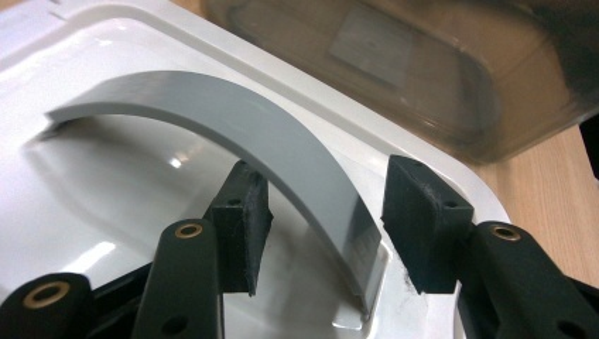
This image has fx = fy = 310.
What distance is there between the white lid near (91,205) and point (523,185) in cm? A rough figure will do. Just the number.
22
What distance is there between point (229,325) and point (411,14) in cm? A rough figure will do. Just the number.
22
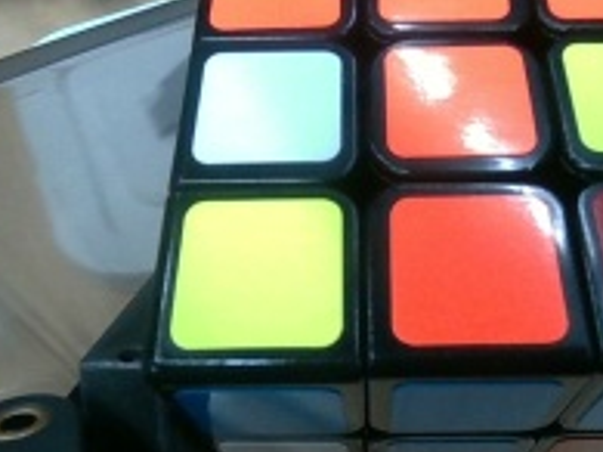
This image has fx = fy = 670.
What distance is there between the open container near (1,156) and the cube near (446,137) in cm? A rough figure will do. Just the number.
31
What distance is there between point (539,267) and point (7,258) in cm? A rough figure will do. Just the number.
29
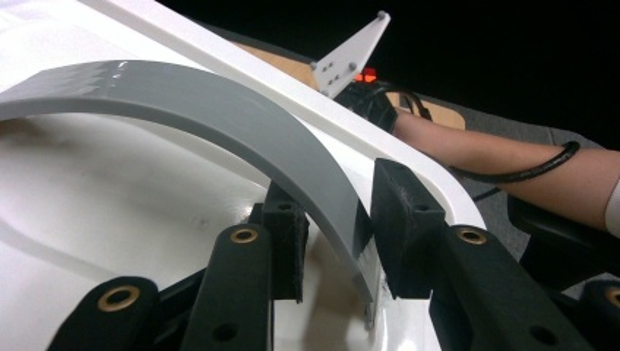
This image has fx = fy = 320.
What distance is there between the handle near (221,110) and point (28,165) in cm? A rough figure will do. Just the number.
8
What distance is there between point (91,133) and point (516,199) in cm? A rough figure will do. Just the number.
45
